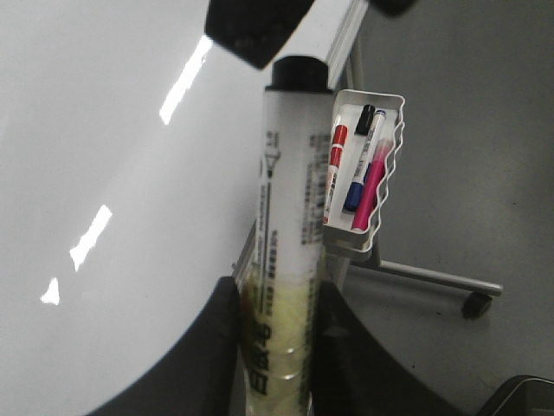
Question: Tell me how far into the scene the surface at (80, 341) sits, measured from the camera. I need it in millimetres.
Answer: 223mm

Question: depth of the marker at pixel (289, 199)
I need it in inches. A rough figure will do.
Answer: 3in

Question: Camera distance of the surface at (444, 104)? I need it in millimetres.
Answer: 1325mm

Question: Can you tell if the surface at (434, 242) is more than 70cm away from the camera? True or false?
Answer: true

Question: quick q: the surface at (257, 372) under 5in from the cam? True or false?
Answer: true

